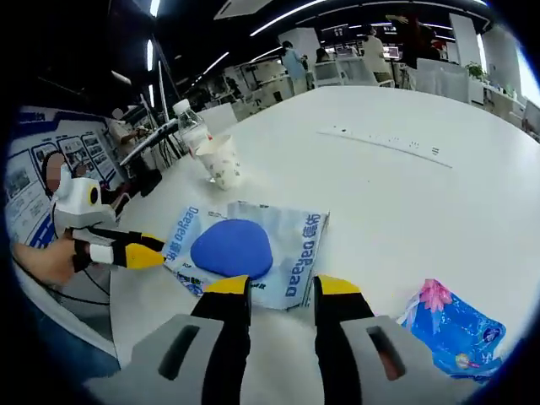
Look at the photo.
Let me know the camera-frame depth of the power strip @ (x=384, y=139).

11.0 inches.

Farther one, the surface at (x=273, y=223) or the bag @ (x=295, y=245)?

The surface at (x=273, y=223).

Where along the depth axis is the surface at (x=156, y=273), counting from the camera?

7.9 inches.

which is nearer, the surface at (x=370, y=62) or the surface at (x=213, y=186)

The surface at (x=213, y=186).

